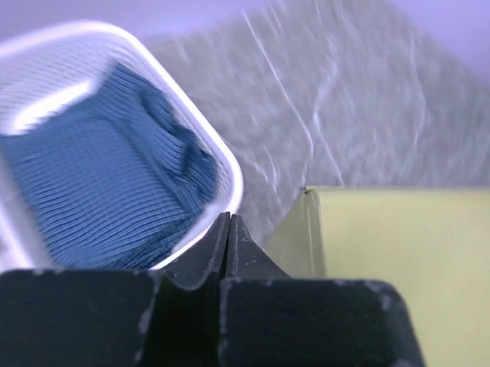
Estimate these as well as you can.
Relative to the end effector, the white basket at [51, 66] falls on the left.
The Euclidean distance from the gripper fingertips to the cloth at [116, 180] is ten inches.
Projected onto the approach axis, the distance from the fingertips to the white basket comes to twelve inches.
